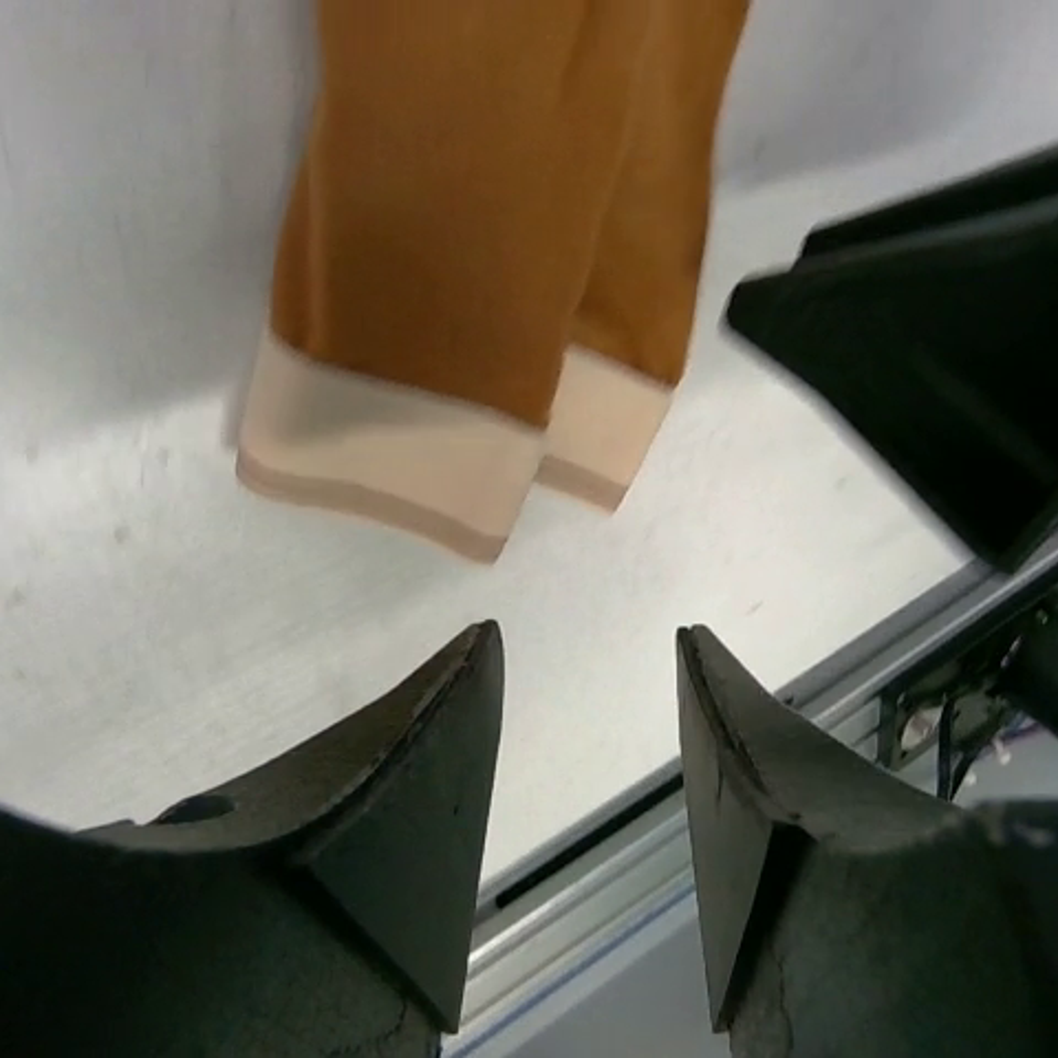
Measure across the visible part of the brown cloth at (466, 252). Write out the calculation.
True size ≈ 9.3 cm
Endpoints: (287, 219), (694, 295)
Size in pixels = √((694 - 287)² + (295 - 219)²) = 414 px
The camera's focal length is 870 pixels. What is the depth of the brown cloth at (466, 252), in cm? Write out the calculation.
Distance = focal length · true size / size in pixels = 870 · 9.3 / 414 = 19.5 cm
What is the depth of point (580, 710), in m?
0.308
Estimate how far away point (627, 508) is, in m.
0.272
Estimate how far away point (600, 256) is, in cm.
19.6
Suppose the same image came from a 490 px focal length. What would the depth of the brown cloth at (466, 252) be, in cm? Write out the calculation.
Distance = focal length · true size / size in pixels = 490 · 9.3 / 414 = 11.0 cm
